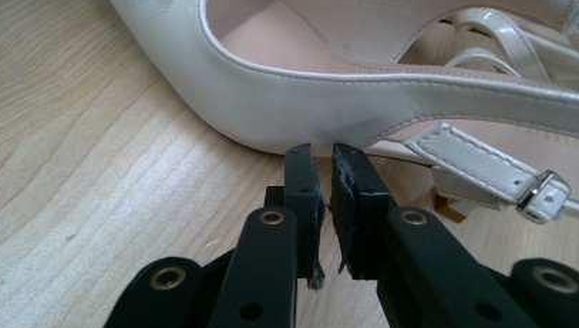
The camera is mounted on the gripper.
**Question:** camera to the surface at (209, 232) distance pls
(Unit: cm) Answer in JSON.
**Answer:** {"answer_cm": 11.6}

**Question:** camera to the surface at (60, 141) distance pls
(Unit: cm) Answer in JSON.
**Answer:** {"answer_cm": 11.1}

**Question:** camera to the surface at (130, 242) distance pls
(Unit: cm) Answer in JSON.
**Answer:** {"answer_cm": 10.6}

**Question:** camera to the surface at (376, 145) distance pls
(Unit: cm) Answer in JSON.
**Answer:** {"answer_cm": 9.8}

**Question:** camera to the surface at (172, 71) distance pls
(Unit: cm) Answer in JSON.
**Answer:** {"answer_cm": 11.7}

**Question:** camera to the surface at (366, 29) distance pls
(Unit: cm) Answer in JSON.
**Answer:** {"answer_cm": 14.1}

